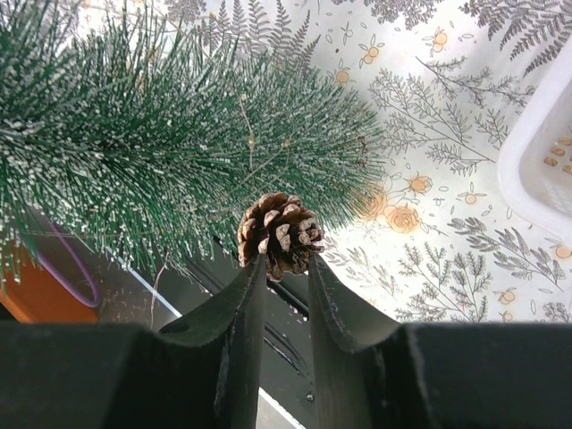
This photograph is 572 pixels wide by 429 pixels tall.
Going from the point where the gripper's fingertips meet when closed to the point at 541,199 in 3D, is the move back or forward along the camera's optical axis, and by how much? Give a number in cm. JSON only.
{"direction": "forward", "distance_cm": 7.5}

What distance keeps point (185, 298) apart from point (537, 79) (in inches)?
17.75

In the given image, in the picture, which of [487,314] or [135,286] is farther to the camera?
[135,286]

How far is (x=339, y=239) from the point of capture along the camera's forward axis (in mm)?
380

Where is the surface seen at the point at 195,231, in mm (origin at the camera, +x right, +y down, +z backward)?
(-46, 7, -171)

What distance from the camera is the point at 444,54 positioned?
319mm

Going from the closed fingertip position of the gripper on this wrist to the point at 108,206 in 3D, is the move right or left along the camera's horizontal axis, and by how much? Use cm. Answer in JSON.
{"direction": "left", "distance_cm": 7.0}

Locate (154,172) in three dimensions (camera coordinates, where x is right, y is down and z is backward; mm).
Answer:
(-57, -19, -148)

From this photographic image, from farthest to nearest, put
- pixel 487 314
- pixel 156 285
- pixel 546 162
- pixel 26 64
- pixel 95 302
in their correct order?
pixel 95 302, pixel 156 285, pixel 487 314, pixel 546 162, pixel 26 64

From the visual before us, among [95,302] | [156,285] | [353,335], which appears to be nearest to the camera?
[353,335]

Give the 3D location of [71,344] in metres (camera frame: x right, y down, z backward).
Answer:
(-0.021, 0.012, -0.033)

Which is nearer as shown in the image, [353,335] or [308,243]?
[353,335]

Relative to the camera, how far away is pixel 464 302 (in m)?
0.344

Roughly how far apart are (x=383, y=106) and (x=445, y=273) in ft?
0.579

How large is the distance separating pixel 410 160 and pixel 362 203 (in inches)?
2.47

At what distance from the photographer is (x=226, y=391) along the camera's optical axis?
68 millimetres

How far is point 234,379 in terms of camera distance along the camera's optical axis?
0.078 meters

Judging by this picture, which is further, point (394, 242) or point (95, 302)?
point (95, 302)

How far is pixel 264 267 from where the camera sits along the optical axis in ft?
0.463

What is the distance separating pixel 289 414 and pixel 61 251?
41.8 cm

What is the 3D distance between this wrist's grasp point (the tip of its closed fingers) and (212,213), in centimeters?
4.8

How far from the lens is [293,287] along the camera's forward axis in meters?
0.412

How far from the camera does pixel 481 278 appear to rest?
0.335 metres

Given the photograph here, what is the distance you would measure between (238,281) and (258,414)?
1.369ft

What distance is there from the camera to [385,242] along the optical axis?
36.3cm

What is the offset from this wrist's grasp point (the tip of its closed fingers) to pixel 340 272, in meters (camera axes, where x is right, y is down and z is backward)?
(0.057, 0.040, -0.237)

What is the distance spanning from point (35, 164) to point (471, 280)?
0.353 meters
